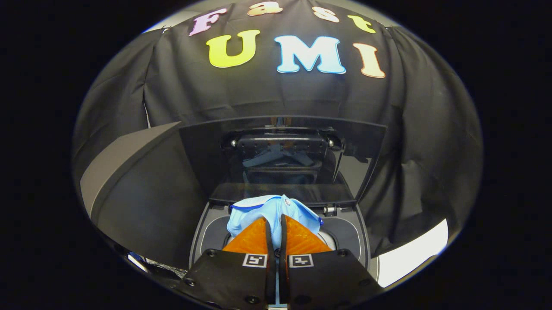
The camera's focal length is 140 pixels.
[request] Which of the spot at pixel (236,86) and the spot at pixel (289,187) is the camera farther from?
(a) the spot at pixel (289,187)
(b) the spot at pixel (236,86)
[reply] b
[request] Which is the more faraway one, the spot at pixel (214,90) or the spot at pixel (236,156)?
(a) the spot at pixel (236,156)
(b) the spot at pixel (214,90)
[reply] b
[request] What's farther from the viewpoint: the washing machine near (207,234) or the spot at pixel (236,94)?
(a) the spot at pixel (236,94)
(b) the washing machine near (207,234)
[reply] a
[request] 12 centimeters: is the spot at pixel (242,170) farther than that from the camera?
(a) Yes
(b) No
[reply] a
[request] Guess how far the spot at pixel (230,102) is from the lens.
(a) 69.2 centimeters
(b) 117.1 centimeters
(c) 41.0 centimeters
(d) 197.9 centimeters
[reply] a
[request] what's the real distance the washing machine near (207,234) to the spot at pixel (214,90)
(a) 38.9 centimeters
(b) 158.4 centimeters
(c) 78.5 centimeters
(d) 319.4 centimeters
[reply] c
